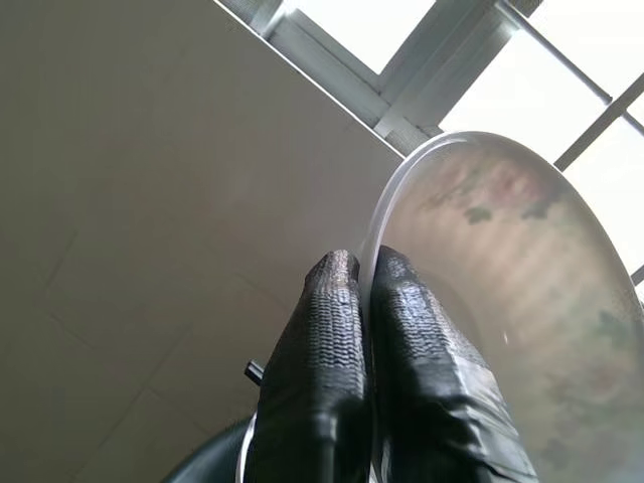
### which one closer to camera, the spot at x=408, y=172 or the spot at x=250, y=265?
That would be the spot at x=408, y=172.

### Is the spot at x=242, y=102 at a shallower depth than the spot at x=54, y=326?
yep

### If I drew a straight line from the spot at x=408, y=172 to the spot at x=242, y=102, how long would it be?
It's about 37.4 cm.

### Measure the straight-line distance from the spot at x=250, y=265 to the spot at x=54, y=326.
approx 29.6 cm

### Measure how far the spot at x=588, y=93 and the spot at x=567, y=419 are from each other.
The distance is about 46.1 cm.

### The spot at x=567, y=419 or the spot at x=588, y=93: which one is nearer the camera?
The spot at x=567, y=419 sits closer.

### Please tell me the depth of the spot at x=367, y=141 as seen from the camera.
I'd say 43.7 cm.

